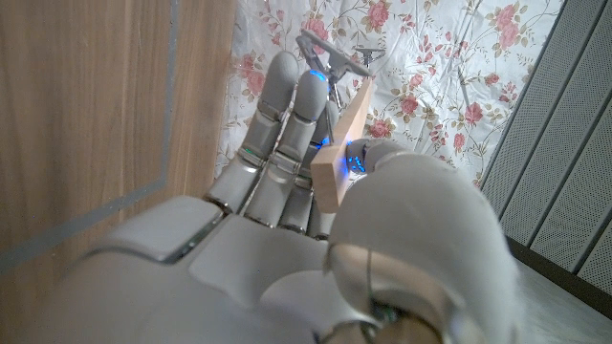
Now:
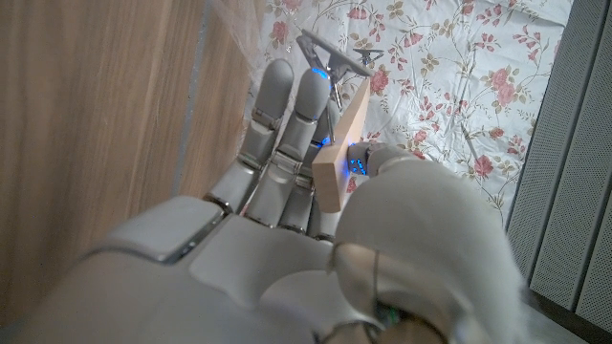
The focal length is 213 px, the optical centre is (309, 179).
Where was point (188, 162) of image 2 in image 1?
[177, 99]
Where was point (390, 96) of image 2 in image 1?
[389, 34]
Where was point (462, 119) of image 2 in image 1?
[460, 63]
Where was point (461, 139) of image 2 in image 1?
[456, 85]
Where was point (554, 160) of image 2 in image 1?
[542, 111]
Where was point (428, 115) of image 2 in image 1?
[427, 57]
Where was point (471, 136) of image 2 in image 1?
[467, 81]
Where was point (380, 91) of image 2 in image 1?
[378, 27]
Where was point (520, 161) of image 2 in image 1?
[509, 110]
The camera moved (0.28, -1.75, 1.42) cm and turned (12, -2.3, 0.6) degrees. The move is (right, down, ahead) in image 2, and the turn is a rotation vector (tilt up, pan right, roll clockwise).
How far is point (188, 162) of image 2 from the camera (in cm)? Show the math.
Same point in image 1: (177, 99)
Lens distortion: small, but non-square pixels can throw off triangulation
Estimated depth ~ 37.8 cm
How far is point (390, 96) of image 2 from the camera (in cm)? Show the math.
Same point in image 1: (389, 34)
Lens distortion: small, but non-square pixels can throw off triangulation
Estimated depth ~ 62.9 cm
